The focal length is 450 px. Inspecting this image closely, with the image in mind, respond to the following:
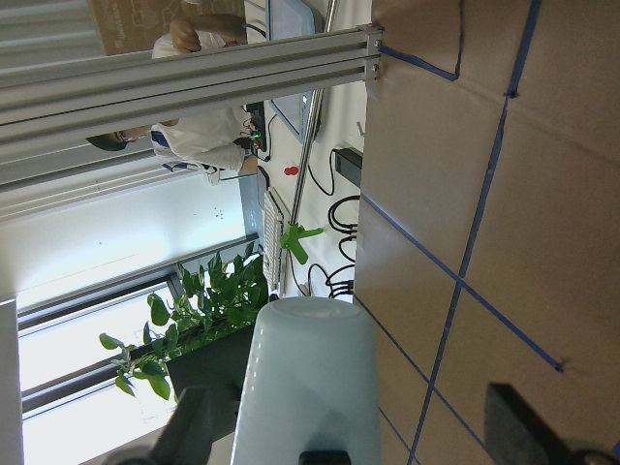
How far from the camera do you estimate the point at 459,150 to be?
1.728 feet

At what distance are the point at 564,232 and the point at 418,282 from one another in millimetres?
279

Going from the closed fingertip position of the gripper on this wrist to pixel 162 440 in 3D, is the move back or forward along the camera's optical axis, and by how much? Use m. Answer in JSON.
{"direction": "back", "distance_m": 0.047}

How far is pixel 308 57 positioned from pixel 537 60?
25.6cm

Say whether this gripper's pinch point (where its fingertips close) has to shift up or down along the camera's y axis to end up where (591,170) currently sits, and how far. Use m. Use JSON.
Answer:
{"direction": "up", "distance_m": 0.111}

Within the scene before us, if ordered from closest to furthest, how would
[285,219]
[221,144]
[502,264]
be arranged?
[502,264] → [285,219] → [221,144]

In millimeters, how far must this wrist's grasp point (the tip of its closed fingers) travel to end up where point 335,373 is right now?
41

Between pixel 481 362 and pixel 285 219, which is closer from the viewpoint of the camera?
pixel 481 362

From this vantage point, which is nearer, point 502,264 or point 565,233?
point 565,233

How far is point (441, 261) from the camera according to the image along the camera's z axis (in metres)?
0.623

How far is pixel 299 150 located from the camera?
1097 millimetres

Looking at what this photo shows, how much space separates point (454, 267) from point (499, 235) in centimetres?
10.2

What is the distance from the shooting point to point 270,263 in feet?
5.020

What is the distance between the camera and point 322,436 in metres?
0.196

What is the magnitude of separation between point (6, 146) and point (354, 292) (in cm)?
64.3

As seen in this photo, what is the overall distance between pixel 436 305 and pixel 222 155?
1.219 metres

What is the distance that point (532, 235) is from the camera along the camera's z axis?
18.50 inches

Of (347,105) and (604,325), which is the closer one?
(604,325)

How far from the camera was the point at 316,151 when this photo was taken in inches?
40.54

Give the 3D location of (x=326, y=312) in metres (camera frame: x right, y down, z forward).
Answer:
(0.007, 0.039, 0.221)

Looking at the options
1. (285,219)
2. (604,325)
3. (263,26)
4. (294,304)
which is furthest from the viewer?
(285,219)

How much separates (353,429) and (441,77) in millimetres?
431

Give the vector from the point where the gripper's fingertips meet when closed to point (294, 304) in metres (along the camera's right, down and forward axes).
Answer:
(-0.020, -0.021, 0.070)

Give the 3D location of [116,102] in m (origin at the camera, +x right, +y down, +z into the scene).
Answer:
(-0.203, -0.135, 0.468)

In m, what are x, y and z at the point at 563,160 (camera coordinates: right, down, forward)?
(0.230, -0.066, 0.412)

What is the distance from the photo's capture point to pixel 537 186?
0.446 meters

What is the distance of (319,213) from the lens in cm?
111.0
